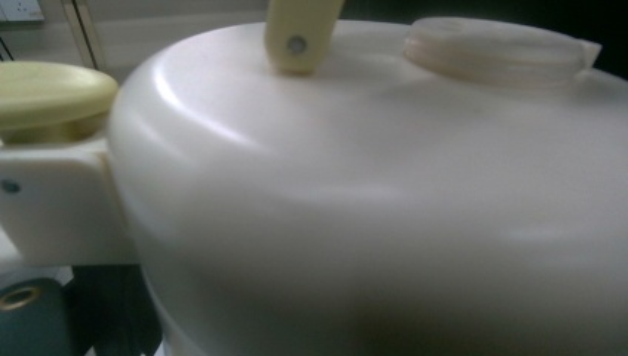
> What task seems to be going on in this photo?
The camera seems to be held up close to a rounded container, perhaps to handle it, though no clear action is visible.
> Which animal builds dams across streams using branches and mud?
The beaver builds dams across streams using branches and mud.
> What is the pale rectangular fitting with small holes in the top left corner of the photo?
A wall power socket
> Would you say the spot at pixel (x=111, y=46) lies more than 540mm from where the camera is? Yes or no?
yes
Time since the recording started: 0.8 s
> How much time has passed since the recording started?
0.8 seconds have passed since the recording started.
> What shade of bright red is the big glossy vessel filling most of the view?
It isn't red; it's off-white.
